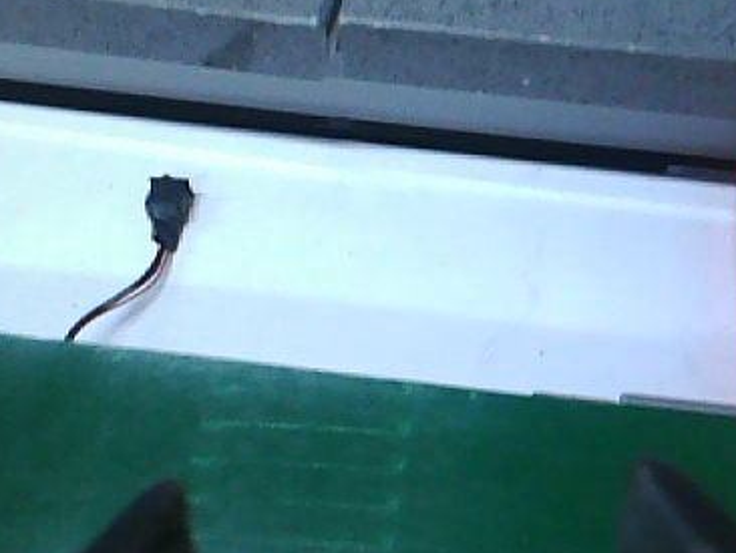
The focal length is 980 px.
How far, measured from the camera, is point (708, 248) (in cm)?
47.3

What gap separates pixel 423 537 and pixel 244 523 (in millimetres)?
63

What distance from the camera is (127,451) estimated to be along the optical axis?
1.198 feet

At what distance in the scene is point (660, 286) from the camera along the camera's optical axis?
1.523ft

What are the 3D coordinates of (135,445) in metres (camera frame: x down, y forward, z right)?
(0.062, 0.366, -0.085)

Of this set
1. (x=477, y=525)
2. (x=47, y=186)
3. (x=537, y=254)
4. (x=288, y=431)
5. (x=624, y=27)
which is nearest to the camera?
(x=477, y=525)

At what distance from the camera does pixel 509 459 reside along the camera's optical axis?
13.77 inches

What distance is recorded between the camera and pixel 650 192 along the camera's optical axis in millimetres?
495

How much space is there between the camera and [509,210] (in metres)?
0.497

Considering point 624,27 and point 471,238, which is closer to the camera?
point 624,27

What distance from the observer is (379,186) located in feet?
1.676

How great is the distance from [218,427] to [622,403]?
0.488 feet

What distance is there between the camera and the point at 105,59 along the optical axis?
0.520 metres

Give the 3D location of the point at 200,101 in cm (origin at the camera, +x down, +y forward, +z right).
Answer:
(-9.5, 54.2, -9.1)

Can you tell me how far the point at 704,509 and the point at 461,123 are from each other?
0.434m
